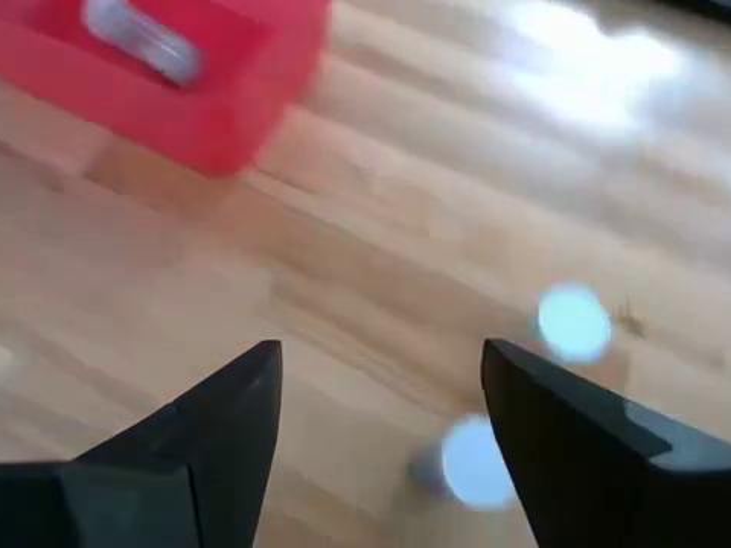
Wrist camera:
How far does point x=319, y=297 lie from the point of view of this shot, in centimetres?
Answer: ~23.4cm
From this vantage point, how far off is point x=60, y=279, in centimetres?
Answer: ~23.1cm
i need the depth for point x=517, y=31
(Unit: centimetres)
Answer: ~31.0cm
Tell me which of point x=513, y=178 and point x=402, y=401 is more distant from the lens.
Answer: point x=513, y=178
How far from the camera would you say point x=262, y=35 is, in centimetres?
Answer: ~29.8cm
